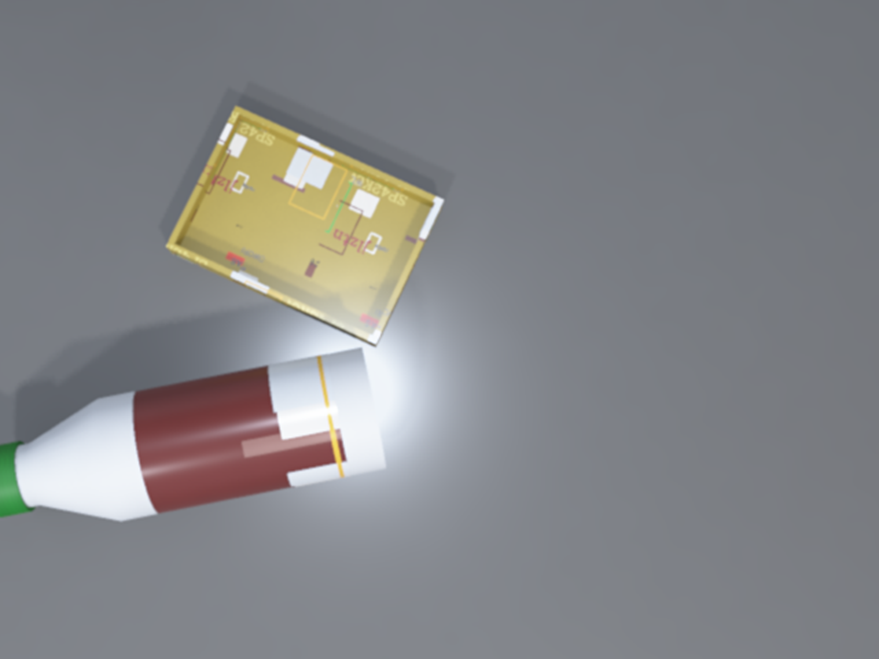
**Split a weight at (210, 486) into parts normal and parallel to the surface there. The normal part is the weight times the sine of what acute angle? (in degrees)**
40

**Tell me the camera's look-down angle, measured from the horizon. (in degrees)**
82

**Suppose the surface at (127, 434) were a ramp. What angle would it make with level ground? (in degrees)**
16

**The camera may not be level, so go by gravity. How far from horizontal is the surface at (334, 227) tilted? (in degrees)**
0

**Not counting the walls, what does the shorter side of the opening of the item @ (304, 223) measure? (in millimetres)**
65

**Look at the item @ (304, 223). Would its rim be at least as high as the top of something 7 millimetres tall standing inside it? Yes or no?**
yes

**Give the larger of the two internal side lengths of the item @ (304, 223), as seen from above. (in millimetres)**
96

